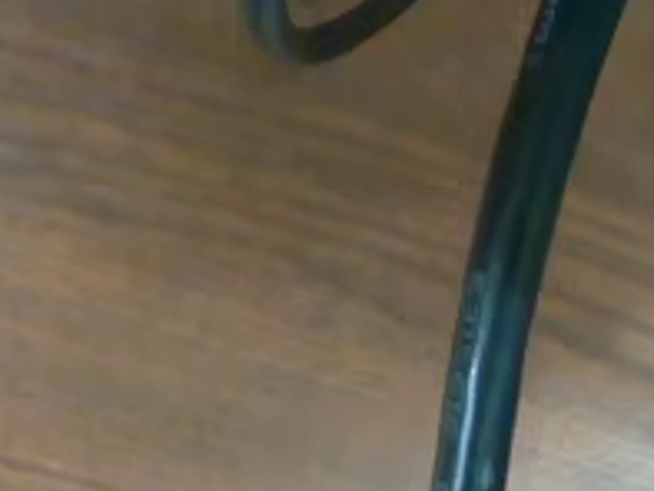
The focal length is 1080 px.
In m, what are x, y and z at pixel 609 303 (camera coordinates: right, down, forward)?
(0.070, 0.014, 0.260)

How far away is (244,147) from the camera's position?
9.71 inches

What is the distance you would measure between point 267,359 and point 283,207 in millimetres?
36

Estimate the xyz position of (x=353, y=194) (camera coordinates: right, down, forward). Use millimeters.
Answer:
(7, -11, 250)

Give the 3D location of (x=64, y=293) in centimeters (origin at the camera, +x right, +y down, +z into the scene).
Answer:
(-5.8, 1.1, 25.0)

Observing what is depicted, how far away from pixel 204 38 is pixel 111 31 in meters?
0.019

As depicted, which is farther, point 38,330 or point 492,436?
point 38,330

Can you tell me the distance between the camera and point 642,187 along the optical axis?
0.836 ft

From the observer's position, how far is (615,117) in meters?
0.251

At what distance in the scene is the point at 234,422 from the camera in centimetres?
25.9

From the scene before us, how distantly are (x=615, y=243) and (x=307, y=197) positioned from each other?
7.5cm

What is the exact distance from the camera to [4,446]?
25.6 cm

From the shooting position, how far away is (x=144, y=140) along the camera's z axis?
245mm

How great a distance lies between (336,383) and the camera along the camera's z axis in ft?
0.848

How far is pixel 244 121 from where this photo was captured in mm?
246

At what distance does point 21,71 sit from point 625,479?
0.173 m

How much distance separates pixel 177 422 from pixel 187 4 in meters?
0.094

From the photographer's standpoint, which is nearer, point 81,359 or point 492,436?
point 492,436

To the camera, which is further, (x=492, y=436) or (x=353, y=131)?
(x=353, y=131)

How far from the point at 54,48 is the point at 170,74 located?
0.024m

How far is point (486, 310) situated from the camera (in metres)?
0.082
